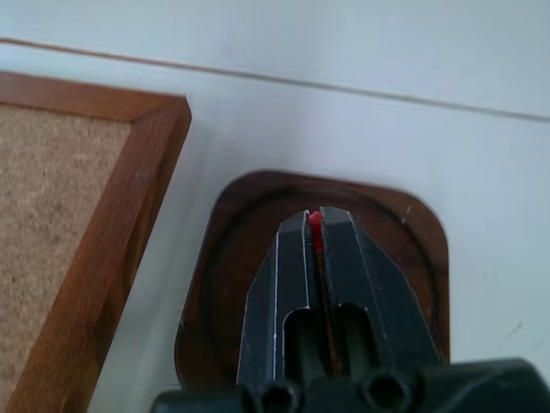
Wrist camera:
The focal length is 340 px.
What's the camera's distance to the red pushpin @ <315, 225>? Report lengths in inches. A rough figure will do. Tell me briefly. About 3 inches from the camera.
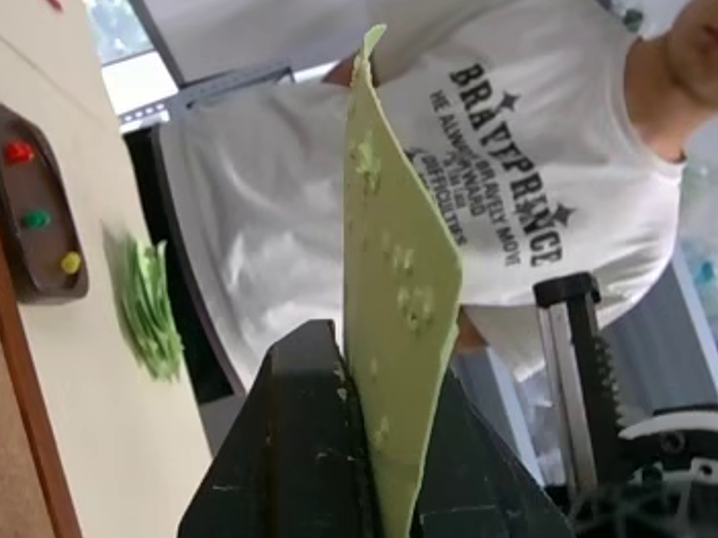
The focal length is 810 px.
What's the camera's distance to the green note @ <401, 275>? Report lengths in inches. A rough figure will do. Tell me briefly. About 3 inches from the camera.
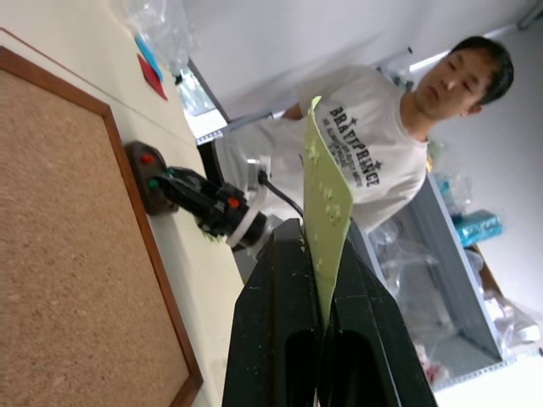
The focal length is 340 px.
What's the camera's distance to the person @ <373, 161>? Report lengths in inches. A rough figure will do. Tell me briefly. About 39 inches from the camera.
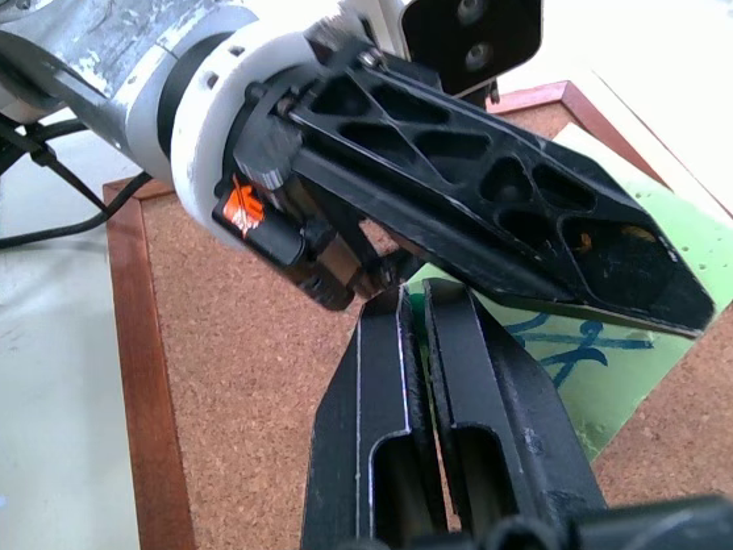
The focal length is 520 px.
What's the camera's distance to the green note @ <669, 351>? Report lengths in inches. A rough figure will do. Tell me briefly. About 4 inches from the camera.
